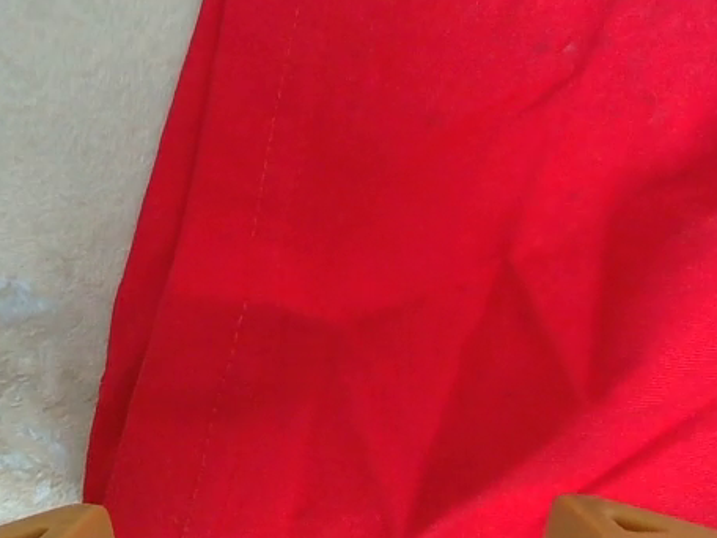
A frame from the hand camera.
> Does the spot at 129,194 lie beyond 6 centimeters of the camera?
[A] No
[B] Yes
B
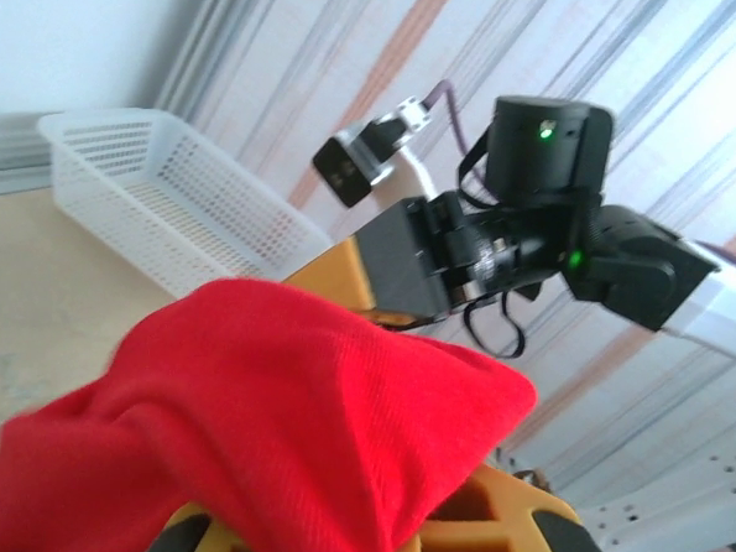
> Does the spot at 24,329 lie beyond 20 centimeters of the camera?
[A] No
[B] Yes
B
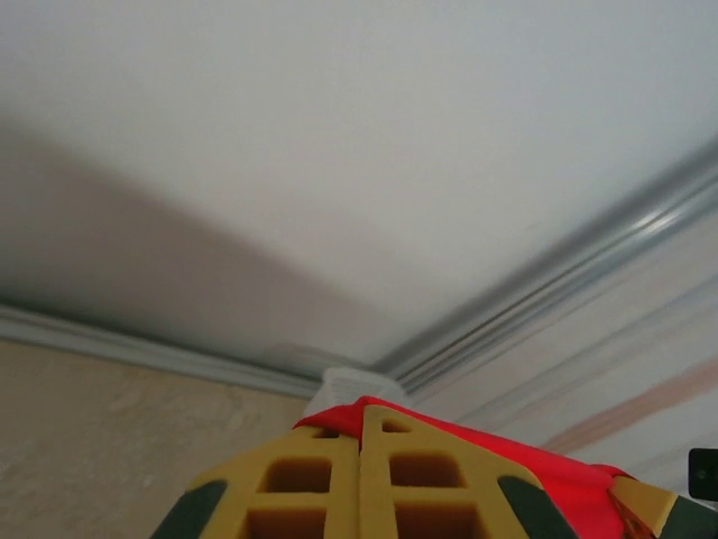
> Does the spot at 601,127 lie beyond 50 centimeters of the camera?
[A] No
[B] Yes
B
